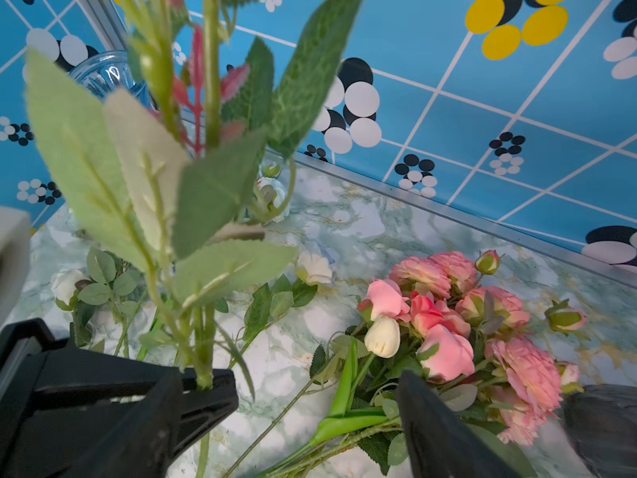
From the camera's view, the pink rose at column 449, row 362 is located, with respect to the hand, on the right.
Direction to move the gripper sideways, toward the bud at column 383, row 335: right.
